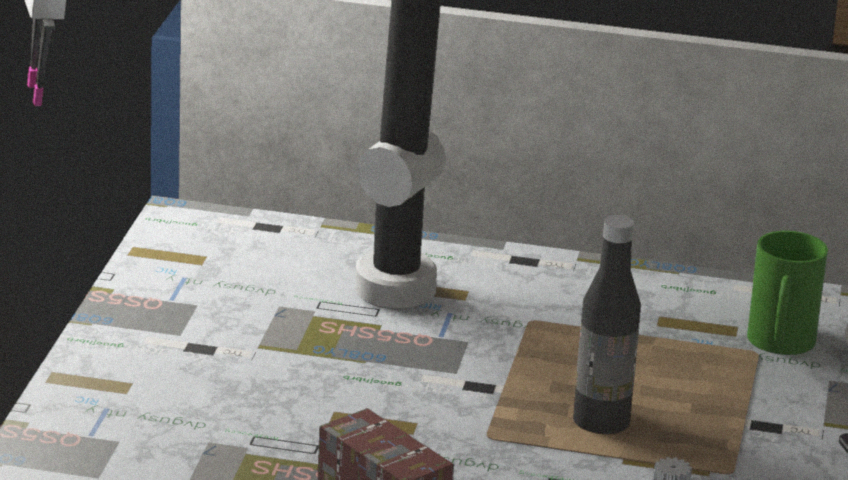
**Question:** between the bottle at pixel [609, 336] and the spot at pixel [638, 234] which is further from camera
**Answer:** Of the bottle at pixel [609, 336] and the spot at pixel [638, 234], the one farther from the camera is the spot at pixel [638, 234].

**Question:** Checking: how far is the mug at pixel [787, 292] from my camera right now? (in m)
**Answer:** In camera coordinates, the mug at pixel [787, 292] has a depth of 3.01 m.

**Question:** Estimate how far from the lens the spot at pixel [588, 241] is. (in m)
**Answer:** From the lens, the spot at pixel [588, 241] is about 3.46 m away.

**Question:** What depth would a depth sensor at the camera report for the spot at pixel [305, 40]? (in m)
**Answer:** Seen from the camera, the spot at pixel [305, 40] lies at a depth of 3.41 m.

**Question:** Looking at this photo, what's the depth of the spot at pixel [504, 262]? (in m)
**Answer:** The image puts the spot at pixel [504, 262] at a depth of 3.24 m.

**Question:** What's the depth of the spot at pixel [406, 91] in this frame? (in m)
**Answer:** The depth at the spot at pixel [406, 91] is 3.02 m.

